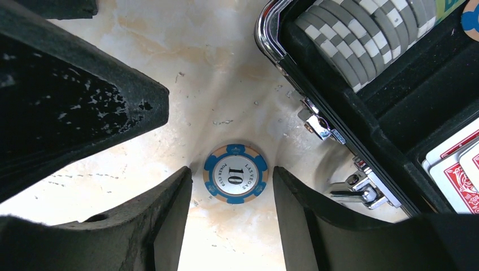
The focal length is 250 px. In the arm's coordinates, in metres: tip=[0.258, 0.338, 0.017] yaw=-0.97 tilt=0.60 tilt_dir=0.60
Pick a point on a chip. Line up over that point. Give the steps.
Chip: at (235, 169)
Where the gripper would land: (233, 169)
Error right in the image ≈ 0.001 m
Error up in the image ≈ -0.001 m
Image right, in the arm's axes = (cos(yaw), sin(yaw)) = (cos(-0.97), sin(-0.97)) = (0.565, -0.825)
Image up, in the arm's axes = (-sin(yaw), cos(yaw)) = (0.825, 0.565)
Move = error right × image right + error up × image up = 0.001 × (0.565, -0.825) + (-0.001) × (0.825, 0.565) = (0.000, -0.001) m
Goal = tip + move = (0.258, 0.338) + (0.000, -0.001) = (0.258, 0.337) m
Length of the move = √(0.000² + (-0.001)²) = 0.001 m
Lined up before moving (within 0.02 m)? 0.001 < 0.02, so yes
